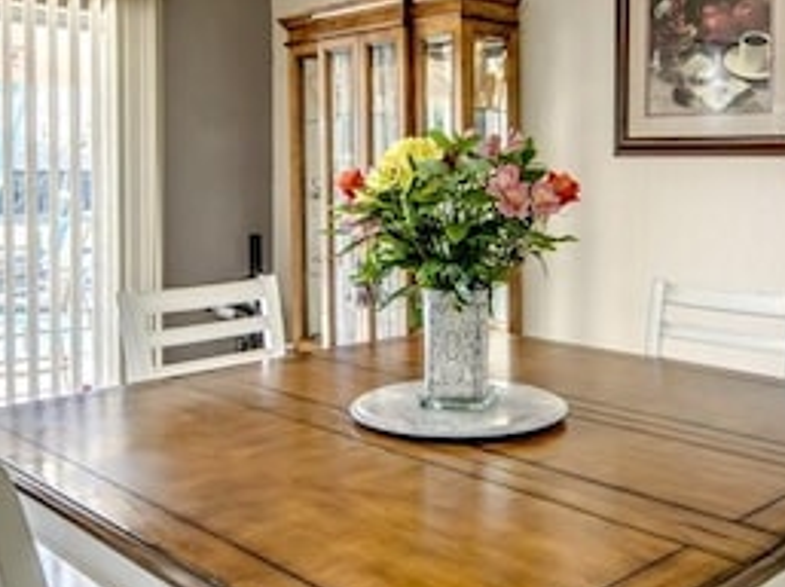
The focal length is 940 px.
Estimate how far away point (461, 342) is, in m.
1.71
